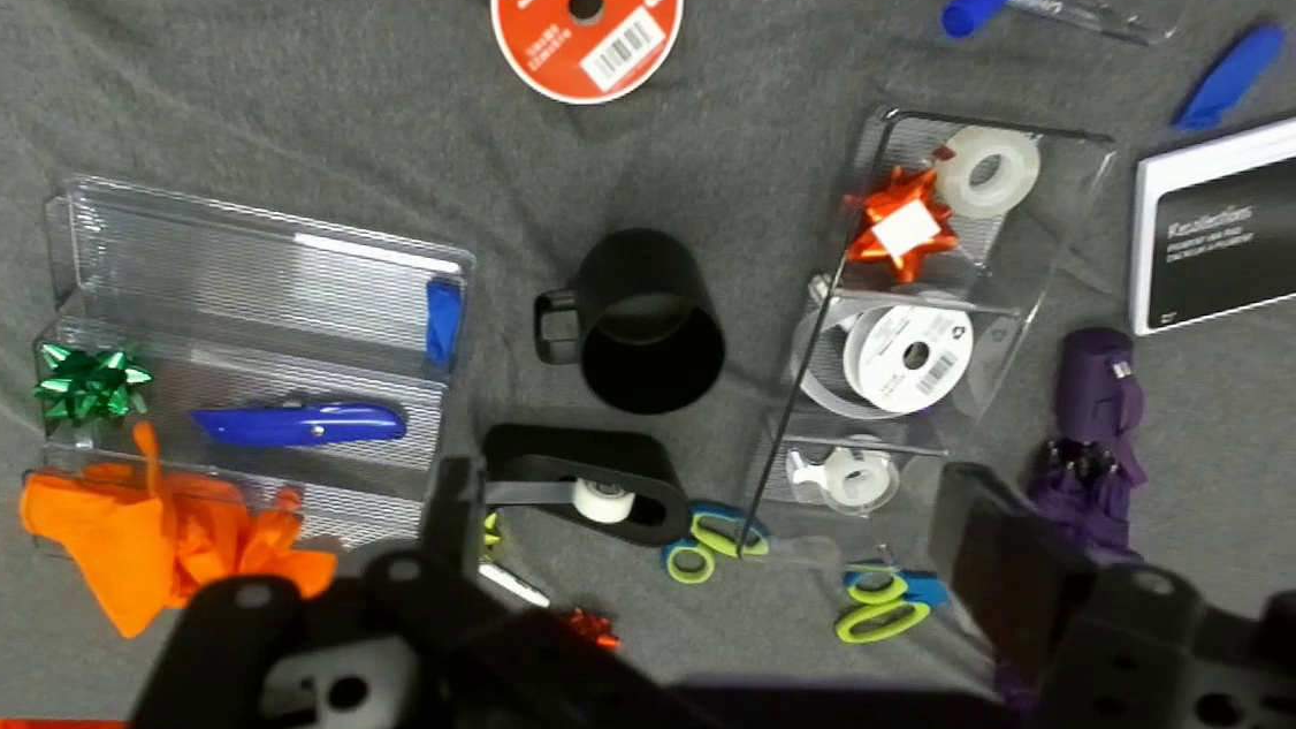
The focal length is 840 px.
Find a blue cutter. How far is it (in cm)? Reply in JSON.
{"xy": [300, 424], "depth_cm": 55.2}
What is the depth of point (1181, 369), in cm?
59.5
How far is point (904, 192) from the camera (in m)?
0.500
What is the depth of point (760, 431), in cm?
62.9
